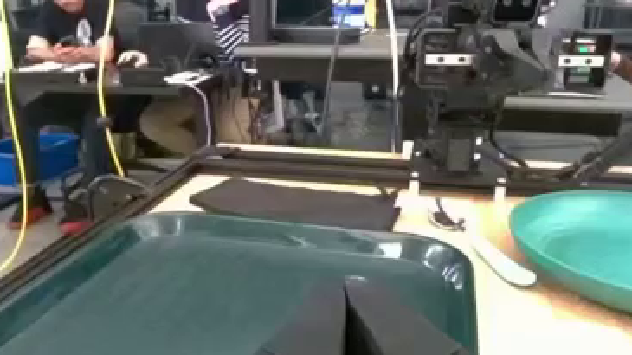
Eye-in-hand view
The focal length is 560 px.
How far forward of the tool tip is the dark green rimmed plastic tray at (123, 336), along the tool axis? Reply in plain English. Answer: The along-axis distance from the fingertips to the dark green rimmed plastic tray at (123, 336) works out to 27.5 cm.
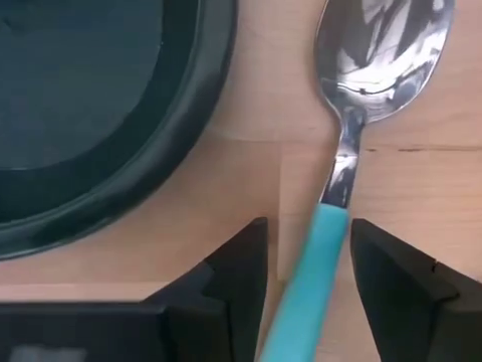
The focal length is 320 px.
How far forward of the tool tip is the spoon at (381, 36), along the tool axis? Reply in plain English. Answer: The along-axis distance from the fingertips to the spoon at (381, 36) works out to 1.1 cm.
